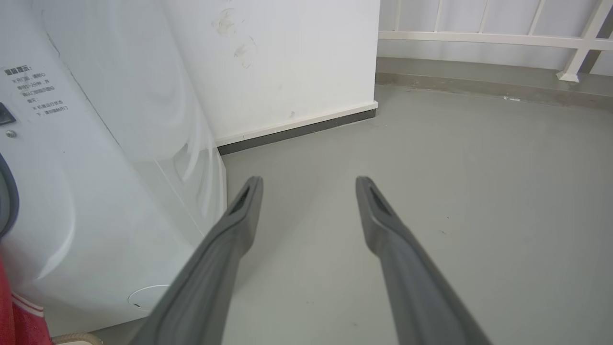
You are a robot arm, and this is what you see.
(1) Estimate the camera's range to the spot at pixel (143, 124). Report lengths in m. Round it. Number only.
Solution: 0.34
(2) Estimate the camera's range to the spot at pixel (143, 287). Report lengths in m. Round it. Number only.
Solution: 0.43
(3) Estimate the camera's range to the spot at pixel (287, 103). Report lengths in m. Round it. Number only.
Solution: 0.93
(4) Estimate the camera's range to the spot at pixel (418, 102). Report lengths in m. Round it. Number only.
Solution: 1.14
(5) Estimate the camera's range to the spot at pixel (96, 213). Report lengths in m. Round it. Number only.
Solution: 0.31
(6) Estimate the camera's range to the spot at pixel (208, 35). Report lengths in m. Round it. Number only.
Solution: 0.73
